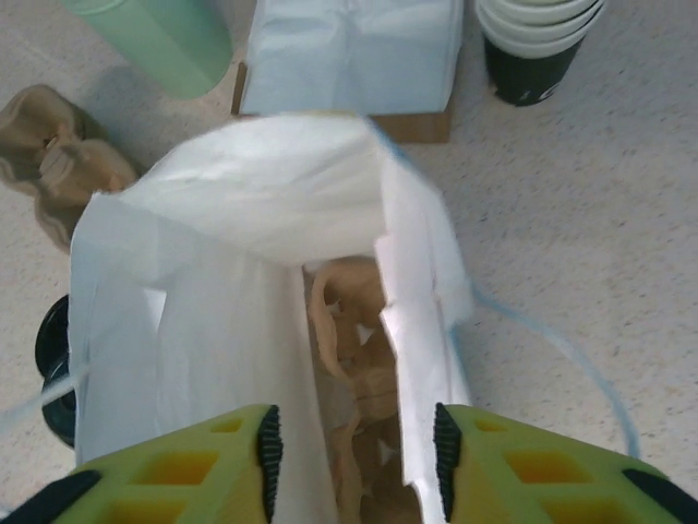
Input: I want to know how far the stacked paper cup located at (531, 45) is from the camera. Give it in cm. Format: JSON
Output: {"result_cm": 29.6}
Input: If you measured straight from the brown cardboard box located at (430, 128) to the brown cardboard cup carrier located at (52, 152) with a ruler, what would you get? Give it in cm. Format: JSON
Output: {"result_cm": 37.7}
